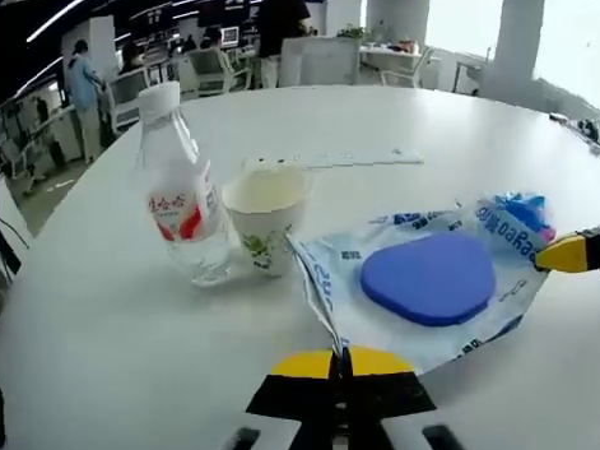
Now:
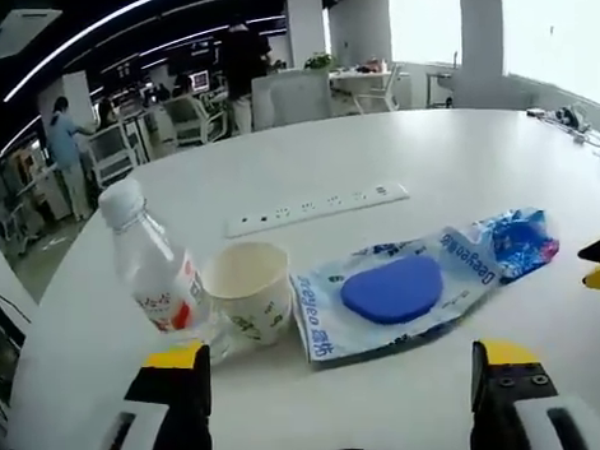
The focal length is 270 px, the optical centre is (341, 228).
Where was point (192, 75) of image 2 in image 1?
[223, 29]
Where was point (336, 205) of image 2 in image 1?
[353, 159]
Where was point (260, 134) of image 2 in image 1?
[286, 89]
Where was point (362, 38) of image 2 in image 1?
[398, 18]
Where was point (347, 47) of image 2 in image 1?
[381, 25]
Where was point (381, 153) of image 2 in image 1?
[402, 122]
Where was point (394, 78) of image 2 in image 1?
[424, 61]
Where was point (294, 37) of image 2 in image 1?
[330, 7]
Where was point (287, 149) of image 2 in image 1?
[310, 106]
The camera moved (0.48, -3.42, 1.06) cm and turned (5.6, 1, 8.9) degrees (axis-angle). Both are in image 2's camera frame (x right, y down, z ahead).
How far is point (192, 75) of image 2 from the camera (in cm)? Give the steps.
Same point in image 1: (223, 29)
Lens distortion: too large to triangulate
Estimated depth ≈ 243.7 cm
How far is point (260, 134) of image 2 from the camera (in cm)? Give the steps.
Same point in image 1: (286, 89)
Lens distortion: too large to triangulate
Estimated depth ≈ 82.8 cm
